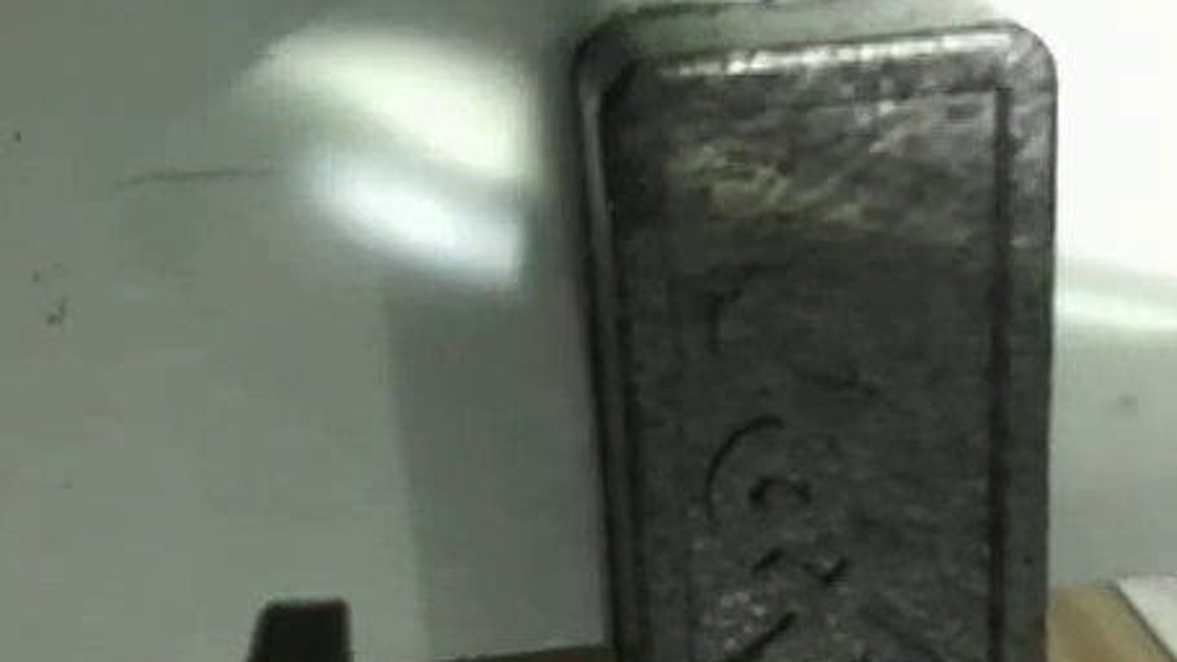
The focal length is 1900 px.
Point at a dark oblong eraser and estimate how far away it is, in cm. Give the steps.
Pixel: (818, 128)
Edges: (610, 511), (1046, 484)
Size in pixels = sqrt((1046 - 610)^2 + (511 - 484)^2) = 437 px
Actual size ≈ 4.9 cm
Distance from the camera = focal length * actual size / size in pixels = 1900 * 4.9 / 437 = 21.3 cm
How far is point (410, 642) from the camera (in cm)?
25.6
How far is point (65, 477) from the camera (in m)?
0.248
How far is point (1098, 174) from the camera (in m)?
0.234
